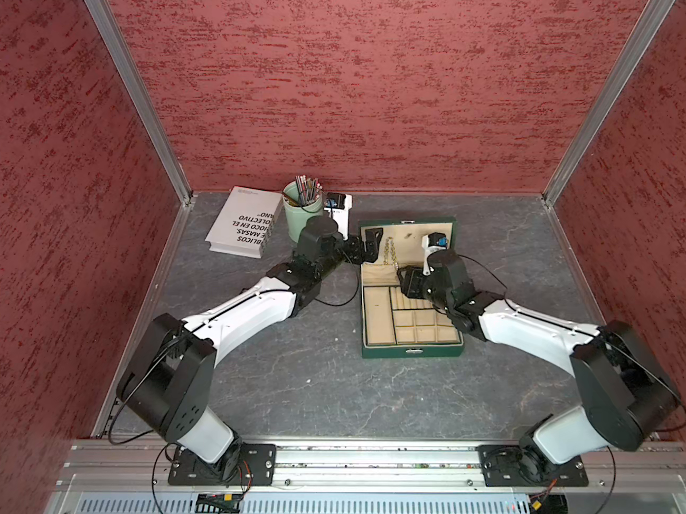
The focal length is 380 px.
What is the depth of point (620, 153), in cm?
96.0
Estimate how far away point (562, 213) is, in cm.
122.2
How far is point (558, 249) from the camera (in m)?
1.121
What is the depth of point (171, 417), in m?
0.437
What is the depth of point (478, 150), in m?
1.145
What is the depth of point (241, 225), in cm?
109.4
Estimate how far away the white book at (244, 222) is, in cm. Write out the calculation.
Actual size ~ 16.4 cm
Endpoints: (219, 213), (270, 231)
Size in the image = sqrt((270 - 219)**2 + (231 - 213)**2) = 54 px
Distance from the camera = focal length * actual size / size in the image = 380 * 16.4 / 54 = 115.4 cm
